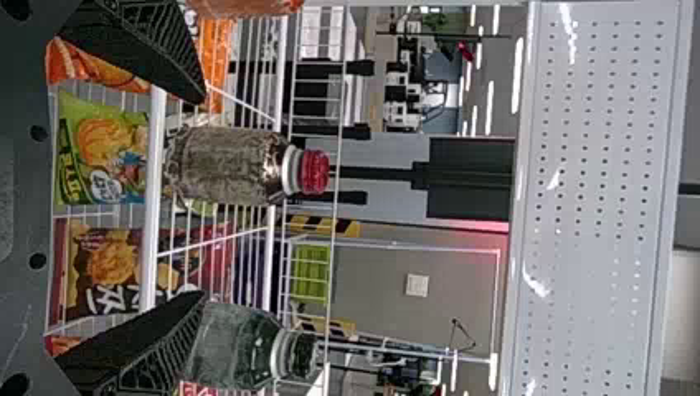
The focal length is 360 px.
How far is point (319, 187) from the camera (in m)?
0.302
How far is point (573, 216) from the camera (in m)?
0.462
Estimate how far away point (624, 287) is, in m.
0.452
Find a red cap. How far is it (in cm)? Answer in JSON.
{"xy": [316, 172], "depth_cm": 29.3}
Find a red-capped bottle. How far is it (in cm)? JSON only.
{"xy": [227, 165], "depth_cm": 28.3}
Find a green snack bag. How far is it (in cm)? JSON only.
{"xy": [106, 149], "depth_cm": 47.4}
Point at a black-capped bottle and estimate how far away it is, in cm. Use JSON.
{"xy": [235, 347], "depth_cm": 30.1}
